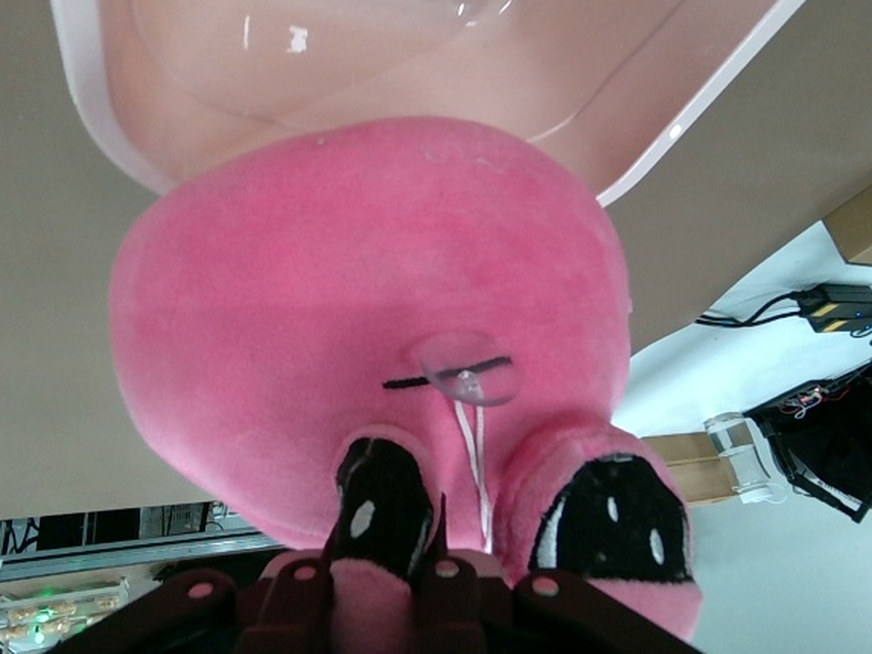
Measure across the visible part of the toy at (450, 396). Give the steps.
Real size ≈ 15.8 cm
Edges: (173, 466), (628, 353)
Size in pixels = sqrt((628 - 173)^2 + (466 - 353)^2) = 469 px
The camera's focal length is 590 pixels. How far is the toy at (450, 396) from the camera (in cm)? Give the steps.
Depth = focal length * real size / size in pixels = 590 * 15.8 / 469 = 19.9 cm
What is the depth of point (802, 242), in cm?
67.0
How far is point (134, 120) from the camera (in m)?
0.222
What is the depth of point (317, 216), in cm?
18.6
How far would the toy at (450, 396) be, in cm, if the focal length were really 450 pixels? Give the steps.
Depth = focal length * real size / size in pixels = 450 * 15.8 / 469 = 15.2 cm
